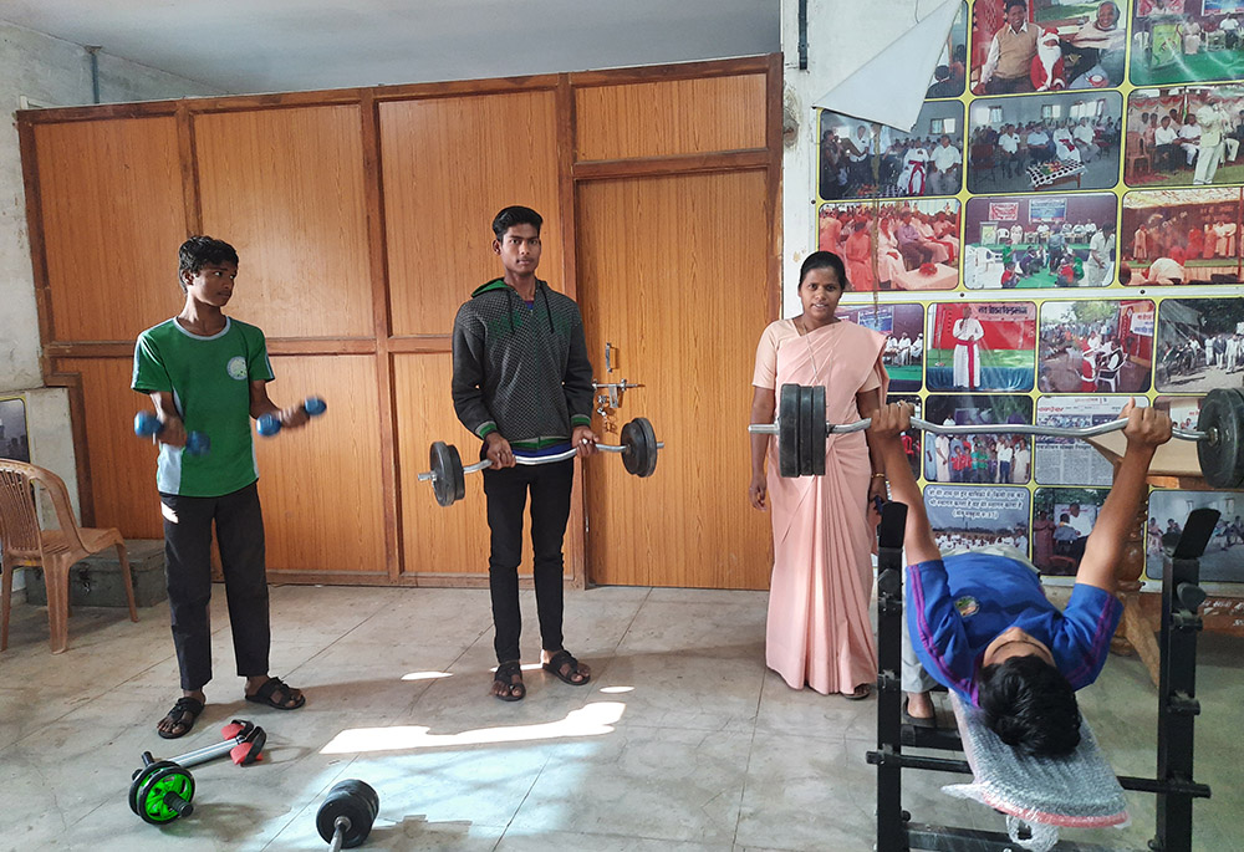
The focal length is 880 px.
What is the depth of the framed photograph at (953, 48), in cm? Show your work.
Edge pixels: (964, 0), (931, 98)
Physical span ≈ 42.4 cm
Span in the image = √((964 − 931)² + (98 − 0)²) = 103 px
Distance = focal length × physical span / span in the image = 880 × 42.4 / 103 = 362.3 cm
